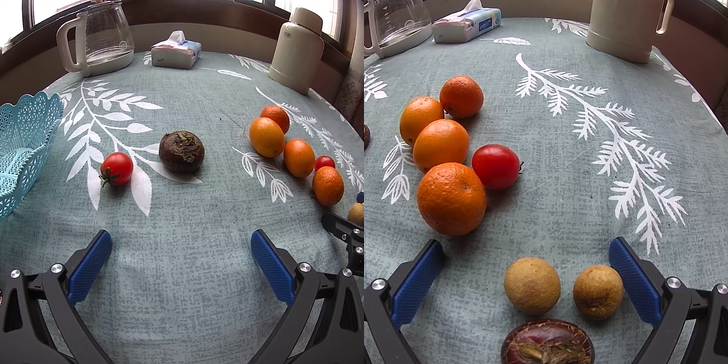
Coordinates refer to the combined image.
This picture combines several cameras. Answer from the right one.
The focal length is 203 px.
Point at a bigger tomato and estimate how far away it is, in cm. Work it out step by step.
Pixel: (495, 166)
Edge pixels: (483, 145), (511, 185)
Size in pixels = sqrt((511 - 483)^2 + (185 - 145)^2) = 49 px
True size: about 2.9 cm
Depth = focal length * true size / size in pixels = 203 * 2.9 / 49 = 12.0 cm
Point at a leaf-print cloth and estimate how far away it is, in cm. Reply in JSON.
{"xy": [594, 129], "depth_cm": 16.0}
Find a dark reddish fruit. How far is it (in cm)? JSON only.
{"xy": [547, 355], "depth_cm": 5.7}
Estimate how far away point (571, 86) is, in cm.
19.6
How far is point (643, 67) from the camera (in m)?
0.24
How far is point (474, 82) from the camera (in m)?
0.15
